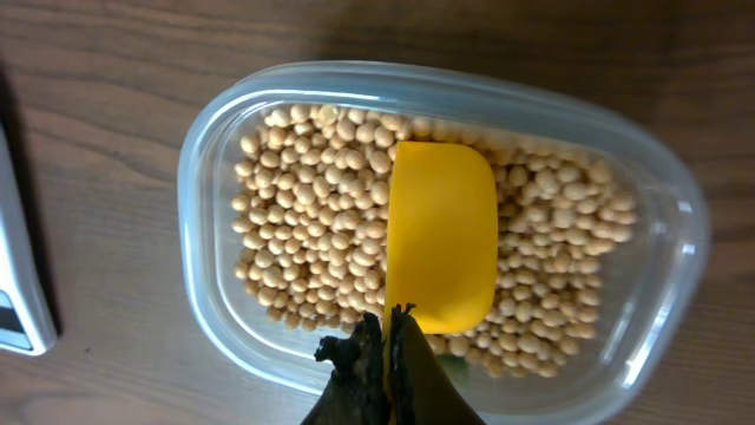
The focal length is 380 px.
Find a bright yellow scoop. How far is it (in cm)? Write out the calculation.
Location: (441, 210)
Edge pixels: (438, 332), (446, 144)
Size in pixels = √((446 - 438)² + (332 - 144)²) = 188 px
Real size ≈ 5.9 cm
Distance = focal length · real size / size in pixels = 380 · 5.9 / 188 = 11.9 cm
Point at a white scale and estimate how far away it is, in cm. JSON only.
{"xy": [27, 328], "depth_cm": 24.5}
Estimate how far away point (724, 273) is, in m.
0.179
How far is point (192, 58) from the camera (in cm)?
18.2
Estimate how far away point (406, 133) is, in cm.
13.0
